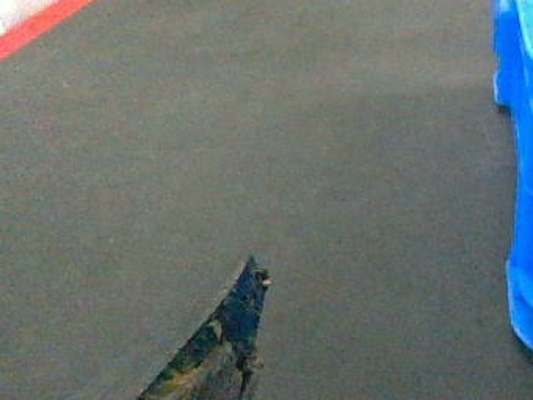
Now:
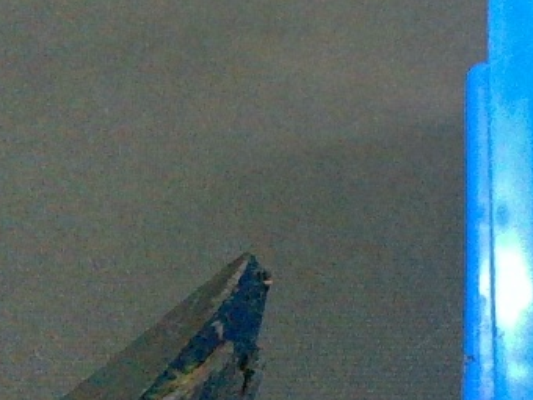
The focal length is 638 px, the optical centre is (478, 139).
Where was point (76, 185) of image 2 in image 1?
[227, 104]
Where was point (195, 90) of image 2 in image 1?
[301, 71]
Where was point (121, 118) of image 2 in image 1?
[254, 80]
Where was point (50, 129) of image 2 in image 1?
[208, 83]
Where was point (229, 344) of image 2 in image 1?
on the gripper
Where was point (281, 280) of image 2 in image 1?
[363, 140]
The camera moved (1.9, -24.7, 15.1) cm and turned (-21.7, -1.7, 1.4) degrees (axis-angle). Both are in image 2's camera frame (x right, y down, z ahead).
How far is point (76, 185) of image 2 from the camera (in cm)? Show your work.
Match in image 1: (227, 104)
Lens distortion: small
With the camera's turn undone = (227, 104) rotated by (21.7, 1.7, -1.4) degrees = (222, -147)
Shift in y = -147 − 185 = -332 px
Pixels from centre = -147 − 139 = -286 px
Depth = (focal length × move down − pixels from centre × move ahead) / shift = (638 × (-24.7) − (-286) × 15.1) / (-332) = (-15758.6 − (-4318.6)) / (-332) = -11440 / (-332) = 34.5 cm
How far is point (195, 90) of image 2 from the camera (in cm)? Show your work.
Match in image 1: (301, 71)
Lens distortion: small
With the camera's turn undone = (301, 71) rotated by (21.7, 1.7, -1.4) degrees = (296, -190)
Shift in y = -190 − 90 = -280 px
Pixels from centre = -190 − 139 = -329 px
Depth = (focal length × move down − pixels from centre × move ahead) / shift = (638 × (-24.7) − (-329) × 15.1) / (-280) = (-15758.6 − (-4967.9)) / (-280) = -10790.7 / (-280) = 38.5 cm
